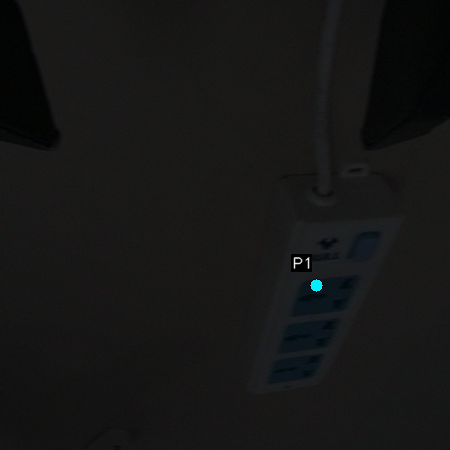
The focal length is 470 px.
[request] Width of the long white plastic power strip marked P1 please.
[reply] I'd say 6.4 cm.
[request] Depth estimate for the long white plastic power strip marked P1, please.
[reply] 24.3 cm from the camera.
